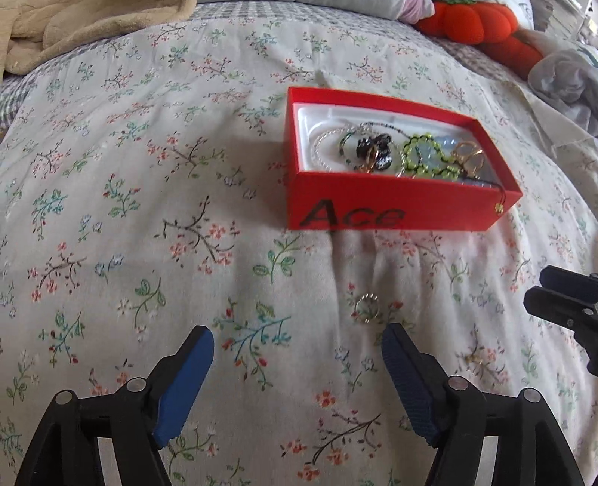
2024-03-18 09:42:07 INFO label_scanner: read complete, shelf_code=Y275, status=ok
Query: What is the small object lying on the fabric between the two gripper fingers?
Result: A small ring
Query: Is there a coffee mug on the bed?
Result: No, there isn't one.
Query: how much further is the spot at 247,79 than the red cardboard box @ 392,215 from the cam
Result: 13.2 cm
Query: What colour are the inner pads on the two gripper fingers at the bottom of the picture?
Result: The inner pads are dark blue.
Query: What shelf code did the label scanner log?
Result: The label scanner logged shelf code Y275.
